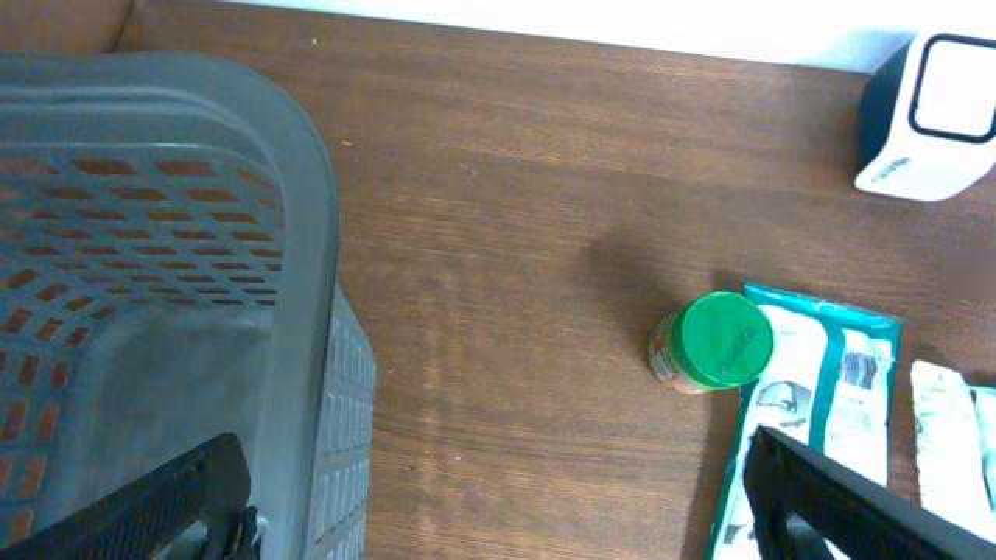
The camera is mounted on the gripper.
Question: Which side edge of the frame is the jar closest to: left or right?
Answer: Right.

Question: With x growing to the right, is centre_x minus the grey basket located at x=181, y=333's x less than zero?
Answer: No.

